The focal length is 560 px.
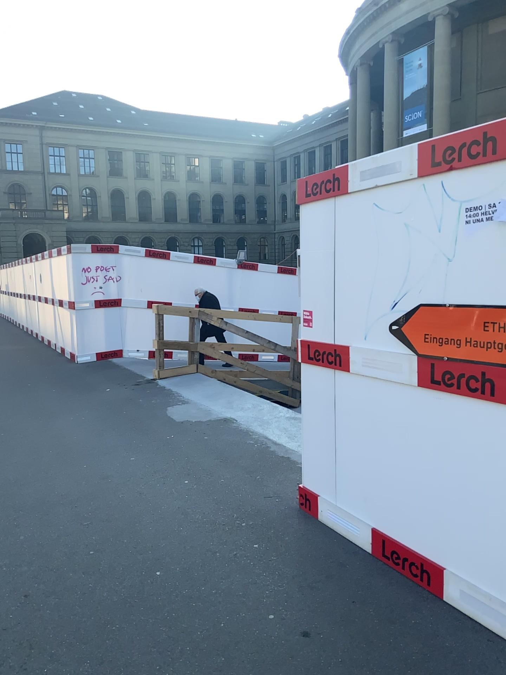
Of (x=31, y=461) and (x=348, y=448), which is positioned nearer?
(x=348, y=448)

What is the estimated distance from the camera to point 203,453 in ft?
15.5

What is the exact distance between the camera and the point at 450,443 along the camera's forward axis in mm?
2514

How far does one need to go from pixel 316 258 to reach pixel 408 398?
1.04 metres

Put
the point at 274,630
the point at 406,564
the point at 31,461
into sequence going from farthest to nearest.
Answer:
the point at 31,461 > the point at 406,564 > the point at 274,630

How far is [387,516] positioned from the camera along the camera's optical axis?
2912mm

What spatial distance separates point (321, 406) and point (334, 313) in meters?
0.56

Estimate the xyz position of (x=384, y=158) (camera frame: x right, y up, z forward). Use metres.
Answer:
(0.65, 0.85, 2.75)

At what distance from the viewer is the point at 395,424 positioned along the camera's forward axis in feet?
9.26

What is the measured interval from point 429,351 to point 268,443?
268cm

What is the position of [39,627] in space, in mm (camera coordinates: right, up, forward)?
(-953, -1335, 2508)

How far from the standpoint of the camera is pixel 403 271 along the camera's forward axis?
2689mm

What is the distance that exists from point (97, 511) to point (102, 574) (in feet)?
2.56

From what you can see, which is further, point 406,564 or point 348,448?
point 348,448

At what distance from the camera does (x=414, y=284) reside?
2.62 metres

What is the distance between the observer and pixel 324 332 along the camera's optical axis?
10.8 ft

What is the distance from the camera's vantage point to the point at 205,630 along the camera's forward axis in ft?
7.99

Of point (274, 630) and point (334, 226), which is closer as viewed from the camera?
point (274, 630)

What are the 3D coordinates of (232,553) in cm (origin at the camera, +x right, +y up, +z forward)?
(-11, -123, 306)

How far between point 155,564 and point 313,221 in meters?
2.11

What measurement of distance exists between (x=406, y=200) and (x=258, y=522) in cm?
208

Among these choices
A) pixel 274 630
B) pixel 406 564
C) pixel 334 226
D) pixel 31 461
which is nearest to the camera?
pixel 274 630

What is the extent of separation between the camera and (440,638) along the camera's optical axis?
2277 mm
